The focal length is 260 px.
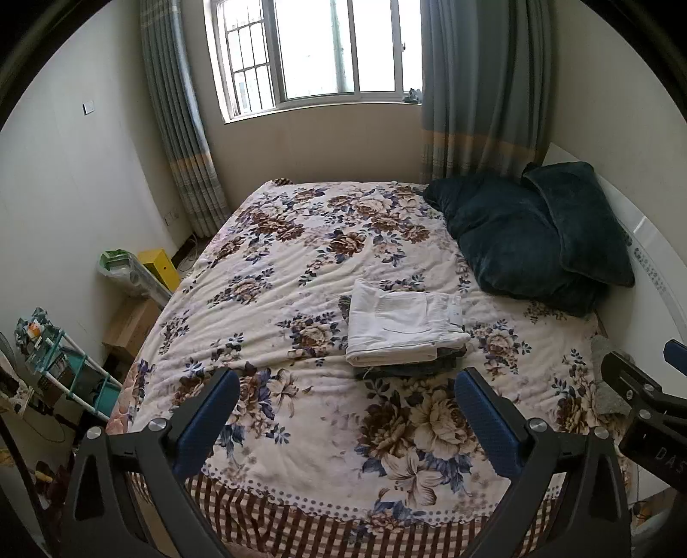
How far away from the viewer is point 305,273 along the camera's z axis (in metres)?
1.016

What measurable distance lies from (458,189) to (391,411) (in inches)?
43.59

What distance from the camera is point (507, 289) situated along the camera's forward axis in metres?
0.817

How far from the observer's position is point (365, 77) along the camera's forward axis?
1351mm

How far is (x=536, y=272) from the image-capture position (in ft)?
2.456

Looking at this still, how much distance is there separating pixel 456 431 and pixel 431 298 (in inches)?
14.74

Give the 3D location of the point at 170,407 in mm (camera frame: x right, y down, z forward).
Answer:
(-562, 370, 629)

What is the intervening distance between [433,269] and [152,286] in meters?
1.675

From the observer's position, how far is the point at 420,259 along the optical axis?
1039mm

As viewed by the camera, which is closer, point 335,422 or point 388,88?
point 335,422

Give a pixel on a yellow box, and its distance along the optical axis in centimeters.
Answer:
[159,265], 147.5 centimeters

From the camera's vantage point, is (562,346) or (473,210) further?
(473,210)

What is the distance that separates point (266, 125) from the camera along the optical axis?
1539 millimetres

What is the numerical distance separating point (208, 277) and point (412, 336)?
926mm

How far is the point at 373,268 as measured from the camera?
1.019 m

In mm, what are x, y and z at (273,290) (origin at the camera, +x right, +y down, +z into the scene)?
(-281, -3, 960)

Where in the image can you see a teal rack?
[56,364]

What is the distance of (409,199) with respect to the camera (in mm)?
1364

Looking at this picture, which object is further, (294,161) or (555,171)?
(294,161)

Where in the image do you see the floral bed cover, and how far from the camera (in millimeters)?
(279, 274), 1024 millimeters
